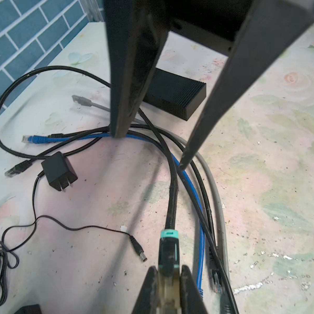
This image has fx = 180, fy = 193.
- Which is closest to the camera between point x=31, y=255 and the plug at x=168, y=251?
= plug at x=168, y=251
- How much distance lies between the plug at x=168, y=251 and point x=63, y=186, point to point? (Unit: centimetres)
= 25.2
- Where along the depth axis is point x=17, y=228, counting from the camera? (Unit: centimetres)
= 27.3
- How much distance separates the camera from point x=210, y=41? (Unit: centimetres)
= 11.6
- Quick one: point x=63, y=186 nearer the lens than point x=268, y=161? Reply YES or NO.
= NO.
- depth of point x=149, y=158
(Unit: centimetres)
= 29.2
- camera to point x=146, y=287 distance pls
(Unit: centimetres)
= 7.2
